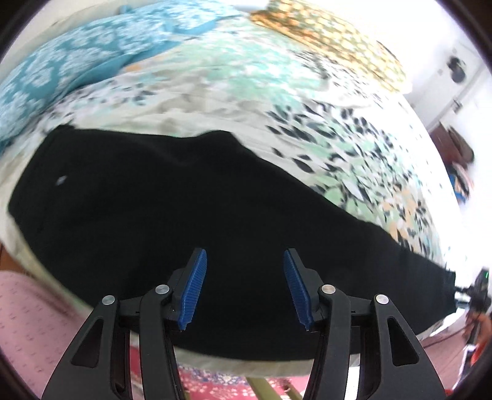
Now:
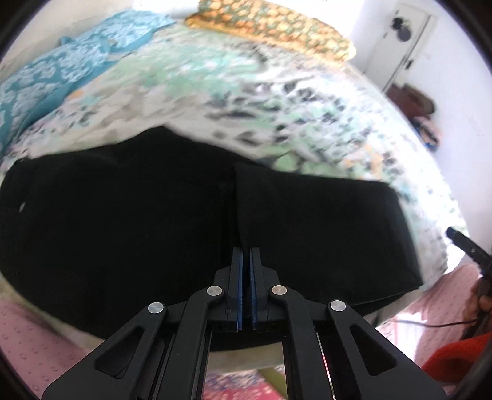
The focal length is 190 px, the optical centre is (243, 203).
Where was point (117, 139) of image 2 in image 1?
[175, 132]
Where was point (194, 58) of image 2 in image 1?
[259, 59]
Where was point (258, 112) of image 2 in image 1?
[317, 134]
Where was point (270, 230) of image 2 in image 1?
[310, 261]
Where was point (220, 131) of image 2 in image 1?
[279, 148]
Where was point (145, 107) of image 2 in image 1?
[206, 101]
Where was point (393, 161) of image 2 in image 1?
[425, 210]
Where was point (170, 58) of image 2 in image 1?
[235, 53]
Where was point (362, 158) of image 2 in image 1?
[399, 203]
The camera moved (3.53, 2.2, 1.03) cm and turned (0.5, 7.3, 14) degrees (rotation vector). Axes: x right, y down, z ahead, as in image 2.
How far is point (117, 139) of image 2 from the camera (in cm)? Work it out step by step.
Match in image 1: (175, 132)
Lens distortion: too large to triangulate
Depth by eye ≈ 23.4 cm
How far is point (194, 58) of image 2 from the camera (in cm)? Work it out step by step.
Match in image 1: (259, 59)
Lens distortion: too large to triangulate
Depth by eye ≈ 44.4 cm
